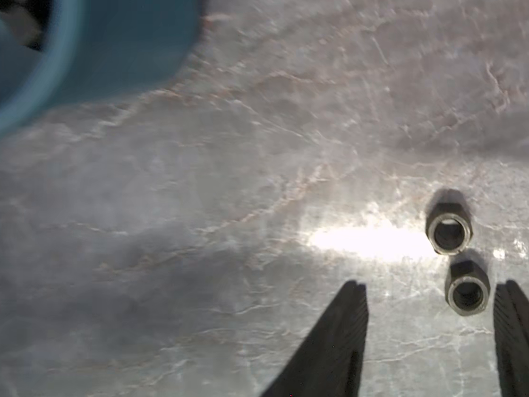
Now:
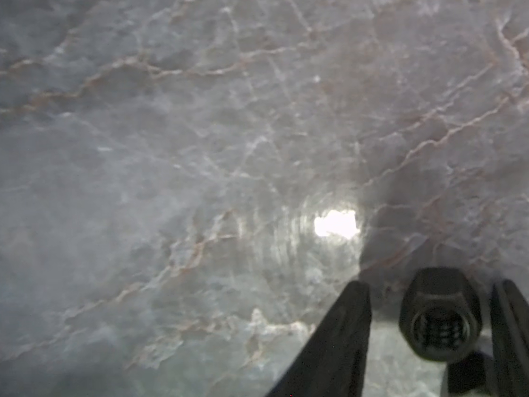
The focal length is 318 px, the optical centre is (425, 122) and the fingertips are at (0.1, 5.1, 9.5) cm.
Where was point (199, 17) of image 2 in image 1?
[325, 51]
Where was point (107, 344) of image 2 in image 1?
[230, 251]
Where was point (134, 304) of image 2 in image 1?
[255, 223]
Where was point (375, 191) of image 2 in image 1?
[414, 155]
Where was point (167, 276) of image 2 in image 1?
[280, 205]
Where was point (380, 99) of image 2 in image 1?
[422, 102]
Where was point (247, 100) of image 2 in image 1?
[346, 98]
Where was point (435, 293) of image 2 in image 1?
[446, 212]
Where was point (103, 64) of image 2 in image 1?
[265, 73]
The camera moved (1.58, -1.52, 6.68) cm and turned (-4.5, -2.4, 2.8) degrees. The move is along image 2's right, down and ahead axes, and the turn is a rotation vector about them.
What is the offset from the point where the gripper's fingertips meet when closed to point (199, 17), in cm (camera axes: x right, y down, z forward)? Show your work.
Same point in image 1: (325, 51)
Lens distortion: small
With the camera's turn undone = (325, 51) rotated by (4.5, 2.4, -2.8) degrees = (334, 30)
Shift in x = 334 - 199 = 135 px
Pixels from centre = 334 - 425 = -91 px
Depth = (focal length * move right - pixels from centre * move ahead) / shift = (318 * 1.58 - (-91) * 6.68) / 135 = (502.44 - (-607.88)) / 135 = 1110.32 / 135 = 8.2 cm
Right of the camera: about -5.9 cm
Down from the camera: about -2.5 cm
Offset = (right, down, depth) - fingertips = (-5.9, -2.5, 8.2) - (0.1, 5.1, 9.5) = (-6.0, -7.6, -1.3) cm
Between the fingers? no
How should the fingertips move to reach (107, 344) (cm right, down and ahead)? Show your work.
Same point in image 1: (230, 251)
Lens distortion: small
With the camera's turn undone = (230, 251) rotated by (4.5, 2.4, -2.8) degrees = (259, 229)
Shift in x = 259 - 107 = 152 px
Pixels from centre = 259 - 425 = -166 px
Depth = (focal length * move right - pixels from centre * move ahead) / shift = (318 * 1.58 - (-166) * 6.68) / 152 = (502.44 - (-1108.88)) / 152 = 1611.32 / 152 = 10.6 cm
Right of the camera: about -10.6 cm
Down from the camera: about 6.9 cm
Offset = (right, down, depth) - fingertips = (-10.6, 6.9, 10.6) - (0.1, 5.1, 9.5) = (-10.7, 1.8, 1.1) cm
Between the fingers? no
